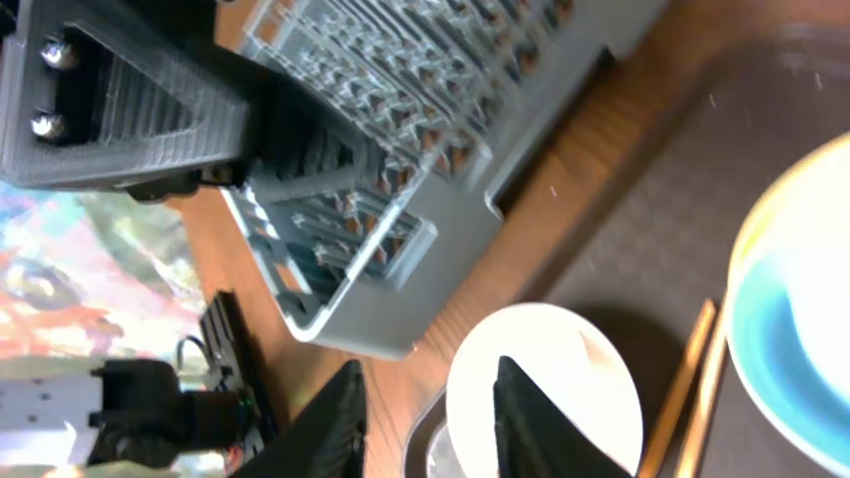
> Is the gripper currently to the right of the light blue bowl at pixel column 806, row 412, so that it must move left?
No
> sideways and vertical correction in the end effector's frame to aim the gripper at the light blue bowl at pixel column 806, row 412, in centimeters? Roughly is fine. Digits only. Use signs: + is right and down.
17, 8
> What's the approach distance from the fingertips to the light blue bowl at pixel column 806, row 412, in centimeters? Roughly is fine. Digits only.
7
